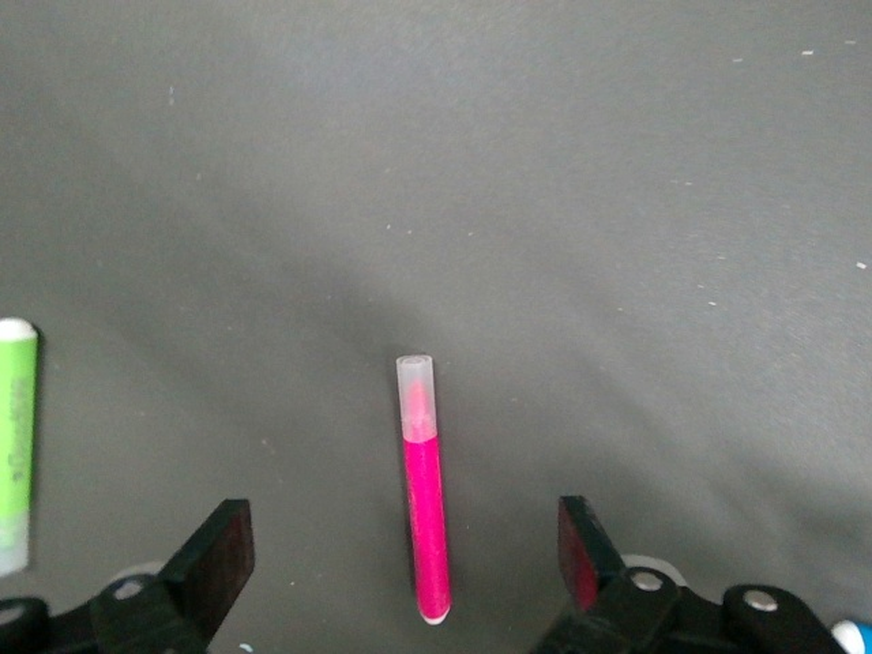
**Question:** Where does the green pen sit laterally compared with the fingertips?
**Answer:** 0.187 m left

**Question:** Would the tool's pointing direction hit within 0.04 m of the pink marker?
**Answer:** Yes

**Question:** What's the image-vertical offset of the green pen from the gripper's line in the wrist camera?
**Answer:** 0.004 m up

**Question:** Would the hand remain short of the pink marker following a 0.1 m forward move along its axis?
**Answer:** No

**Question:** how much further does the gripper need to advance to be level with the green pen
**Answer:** 0.079 m

